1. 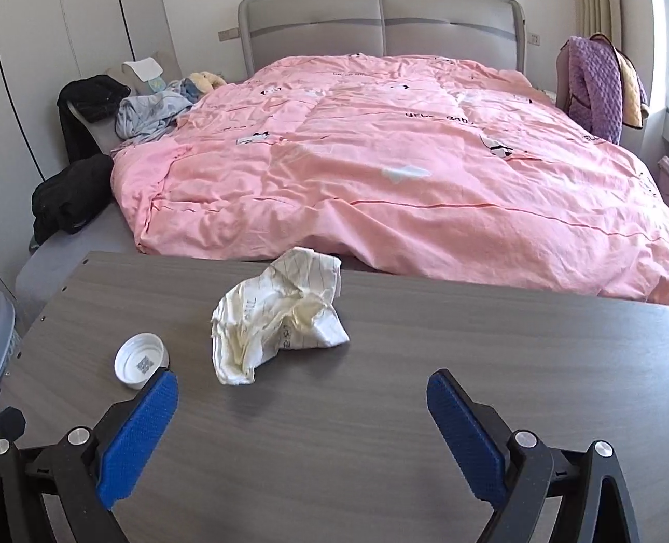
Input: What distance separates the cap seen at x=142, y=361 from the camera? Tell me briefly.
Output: Roughly 7.2 inches.
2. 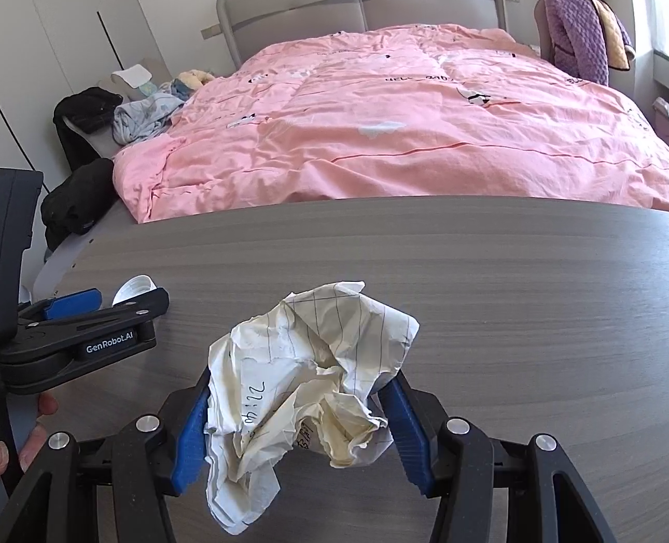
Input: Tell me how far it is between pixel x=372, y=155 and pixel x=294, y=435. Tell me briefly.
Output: Estimated: 17.1 inches.
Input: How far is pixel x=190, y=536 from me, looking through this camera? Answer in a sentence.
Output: It's about 3.9 inches away.
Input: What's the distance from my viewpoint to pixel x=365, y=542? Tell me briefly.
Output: 3.7 inches.
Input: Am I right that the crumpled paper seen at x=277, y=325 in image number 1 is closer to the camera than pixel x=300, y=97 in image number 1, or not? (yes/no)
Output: Yes.
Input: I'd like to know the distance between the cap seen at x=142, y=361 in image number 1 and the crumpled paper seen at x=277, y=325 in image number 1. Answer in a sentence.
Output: It's about 4.2 inches.
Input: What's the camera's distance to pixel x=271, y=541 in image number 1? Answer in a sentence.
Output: I'd say 4.2 inches.
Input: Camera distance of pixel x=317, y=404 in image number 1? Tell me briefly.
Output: 6.4 inches from the camera.
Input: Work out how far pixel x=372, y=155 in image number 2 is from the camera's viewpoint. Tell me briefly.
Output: 17.8 inches.
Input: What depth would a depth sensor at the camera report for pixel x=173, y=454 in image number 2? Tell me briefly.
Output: 2.4 inches or so.
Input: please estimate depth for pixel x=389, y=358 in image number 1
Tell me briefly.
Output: Roughly 7.1 inches.
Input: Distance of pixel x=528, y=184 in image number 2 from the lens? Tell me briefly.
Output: Roughly 13.9 inches from the viewpoint.
